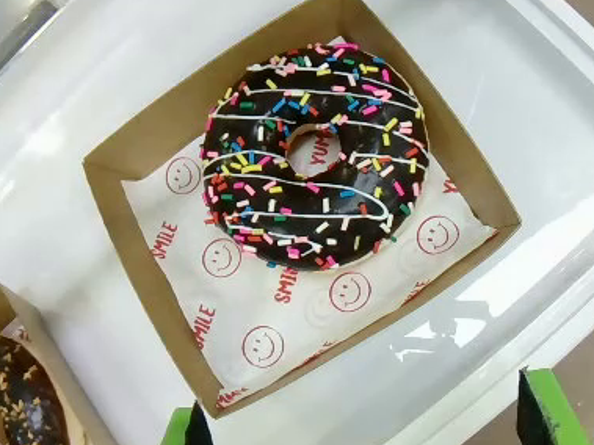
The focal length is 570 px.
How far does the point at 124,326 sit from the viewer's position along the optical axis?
26.5 centimetres

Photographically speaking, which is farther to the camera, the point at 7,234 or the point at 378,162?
the point at 7,234

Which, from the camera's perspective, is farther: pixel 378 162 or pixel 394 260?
pixel 394 260

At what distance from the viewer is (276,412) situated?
9.53 inches

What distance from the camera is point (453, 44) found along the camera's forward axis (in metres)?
0.245

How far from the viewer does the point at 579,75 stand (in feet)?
0.709

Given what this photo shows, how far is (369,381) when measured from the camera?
0.769ft

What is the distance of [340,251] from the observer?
212mm

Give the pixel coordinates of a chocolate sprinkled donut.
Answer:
[317, 155]

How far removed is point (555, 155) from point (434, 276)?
0.246ft

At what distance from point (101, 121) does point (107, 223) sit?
0.073 meters

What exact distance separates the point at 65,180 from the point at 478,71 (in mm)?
215

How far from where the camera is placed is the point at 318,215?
0.688 ft

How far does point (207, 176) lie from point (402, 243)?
86 millimetres

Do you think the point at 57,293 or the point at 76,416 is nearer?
the point at 76,416

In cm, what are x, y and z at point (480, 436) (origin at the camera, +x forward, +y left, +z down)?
(22.4, -7.8, 9.3)

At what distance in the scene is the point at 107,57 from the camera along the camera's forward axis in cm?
29.0

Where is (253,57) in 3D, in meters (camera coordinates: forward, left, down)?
(0.242, 0.020, -0.072)
